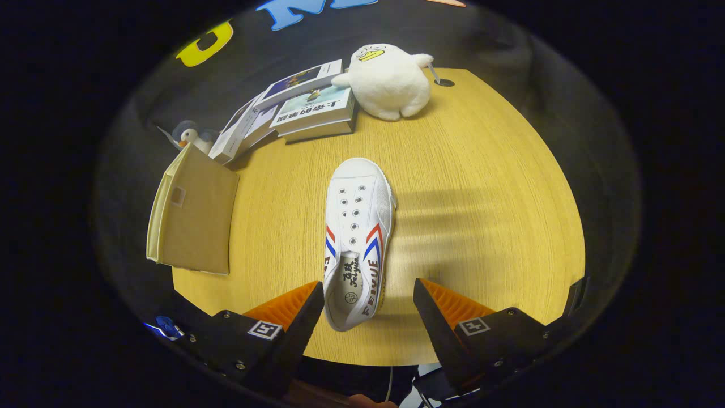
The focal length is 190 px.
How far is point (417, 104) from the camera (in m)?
0.278
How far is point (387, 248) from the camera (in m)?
0.238
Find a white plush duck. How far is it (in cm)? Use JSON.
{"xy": [388, 79], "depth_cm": 22.8}
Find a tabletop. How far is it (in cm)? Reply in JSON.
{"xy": [481, 187], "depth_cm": 23.6}
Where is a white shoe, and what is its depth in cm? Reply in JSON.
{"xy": [357, 238], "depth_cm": 20.0}
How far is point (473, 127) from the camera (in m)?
0.277
